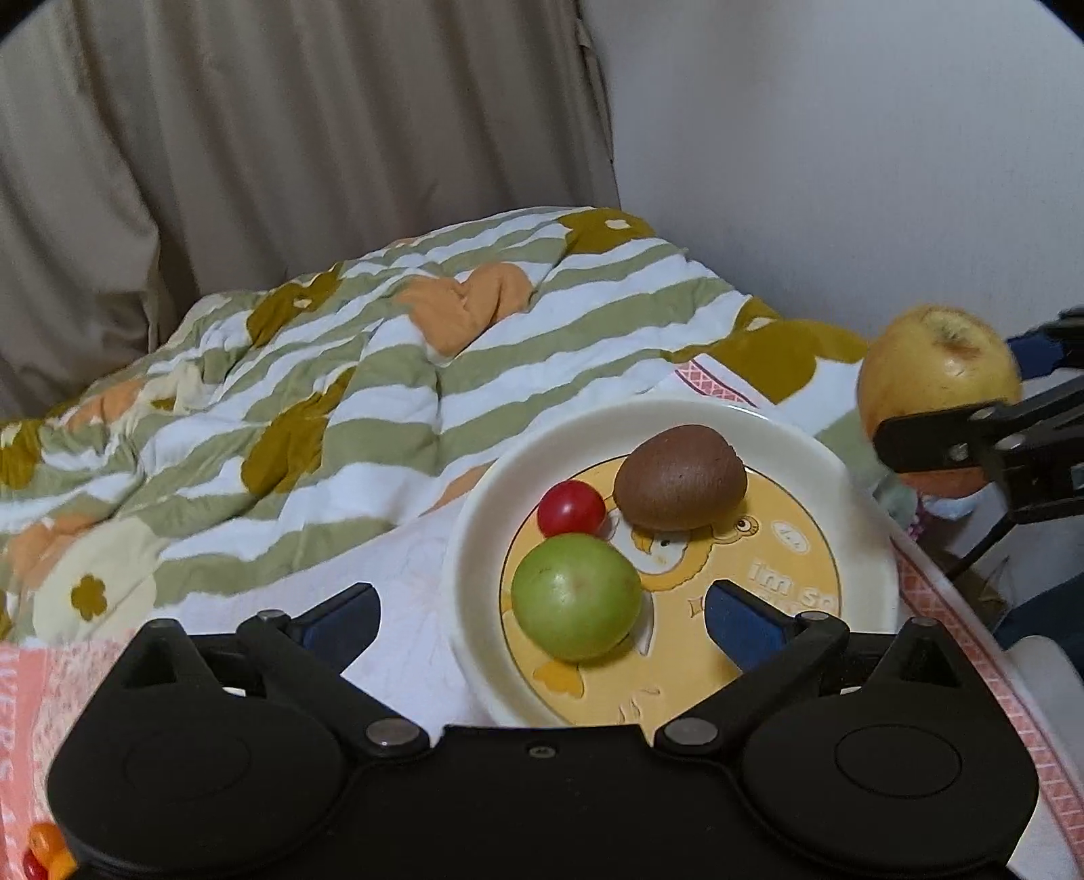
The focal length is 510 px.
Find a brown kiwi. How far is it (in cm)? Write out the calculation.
Location: (679, 476)
Opposite edges: (612, 496), (745, 466)
Apparent size = √((745 − 612)² + (496 − 466)²) = 136 px
Actual size ≈ 6.5 cm
Distance from the camera = focal length × actual size ÷ apparent size = 510 × 6.5 ÷ 136 = 24.4 cm
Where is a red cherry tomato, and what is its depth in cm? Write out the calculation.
Location: (570, 510)
Opposite edges: (537, 510), (605, 505)
Apparent size = √((605 − 537)² + (510 − 505)²) = 68 px
Actual size ≈ 3.2 cm
Distance from the camera = focal length × actual size ÷ apparent size = 510 × 3.2 ÷ 68 = 24.0 cm
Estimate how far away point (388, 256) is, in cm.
98.7
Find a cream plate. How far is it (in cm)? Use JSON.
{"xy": [822, 468], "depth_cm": 22.8}
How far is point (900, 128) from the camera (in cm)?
42.2
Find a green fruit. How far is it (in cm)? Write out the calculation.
Location: (575, 596)
Opposite edges: (530, 551), (622, 643)
Apparent size = √((622 − 530)² + (643 − 551)²) = 130 px
Actual size ≈ 5.1 cm
Distance from the camera = focal length × actual size ÷ apparent size = 510 × 5.1 ÷ 130 = 20.0 cm
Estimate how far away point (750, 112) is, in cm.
64.2
